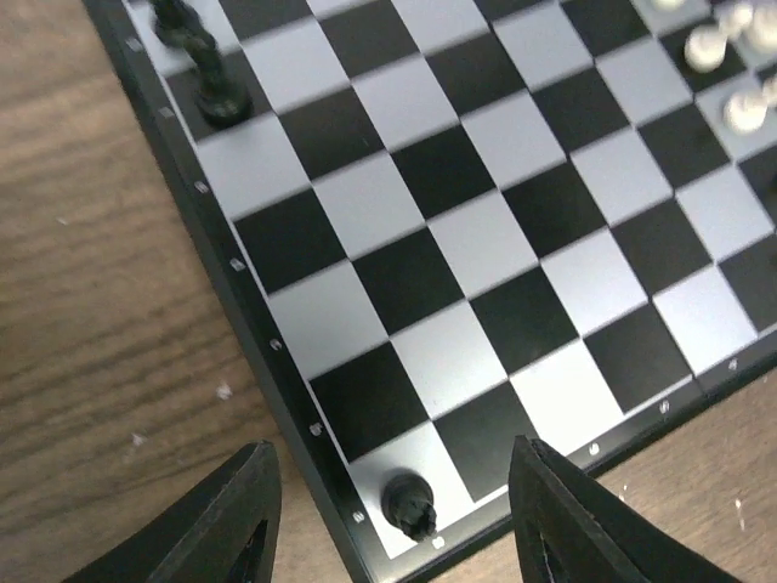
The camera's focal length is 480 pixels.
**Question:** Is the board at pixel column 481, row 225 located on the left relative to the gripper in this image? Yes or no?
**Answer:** no

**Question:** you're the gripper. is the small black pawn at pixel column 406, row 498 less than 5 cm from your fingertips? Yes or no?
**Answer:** no

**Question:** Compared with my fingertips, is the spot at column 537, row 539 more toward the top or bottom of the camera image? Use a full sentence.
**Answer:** The spot at column 537, row 539 is nearer the bottom of the camera image than the fingertips.

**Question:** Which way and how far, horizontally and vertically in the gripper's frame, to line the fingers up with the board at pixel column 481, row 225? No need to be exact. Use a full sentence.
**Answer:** The gripper should go 3 cm to the right and 2 cm up.

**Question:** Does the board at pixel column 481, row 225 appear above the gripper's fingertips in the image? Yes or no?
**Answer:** Yes.

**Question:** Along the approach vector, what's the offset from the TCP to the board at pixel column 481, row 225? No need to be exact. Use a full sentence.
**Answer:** The forward offset of the board at pixel column 481, row 225 from the gripper's fingertips along the approach axis is 10 cm.

